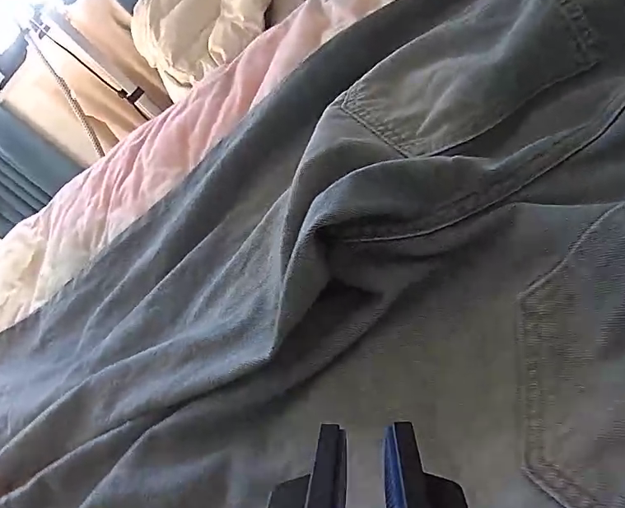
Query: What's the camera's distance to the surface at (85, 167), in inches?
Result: 71.5 in
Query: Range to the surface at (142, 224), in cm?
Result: 47.2 cm
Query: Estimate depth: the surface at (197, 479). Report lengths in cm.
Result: 24.6 cm
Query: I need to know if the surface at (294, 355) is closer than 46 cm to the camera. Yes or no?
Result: yes
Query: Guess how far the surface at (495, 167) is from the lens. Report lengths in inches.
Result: 9.7 in
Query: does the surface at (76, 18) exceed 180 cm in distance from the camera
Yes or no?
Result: no
